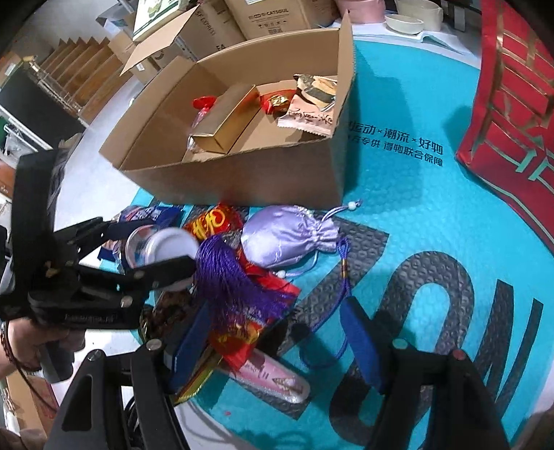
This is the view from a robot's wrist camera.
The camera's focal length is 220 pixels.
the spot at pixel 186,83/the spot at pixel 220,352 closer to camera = spot at pixel 220,352
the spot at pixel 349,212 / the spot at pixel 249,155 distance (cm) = 10.1
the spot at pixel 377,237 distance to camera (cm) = 17.1
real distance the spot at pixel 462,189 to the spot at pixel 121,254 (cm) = 35.9
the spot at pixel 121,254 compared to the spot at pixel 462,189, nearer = spot at pixel 462,189
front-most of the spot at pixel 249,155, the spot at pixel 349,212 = spot at pixel 249,155
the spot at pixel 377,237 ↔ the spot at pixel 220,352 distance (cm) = 15.4
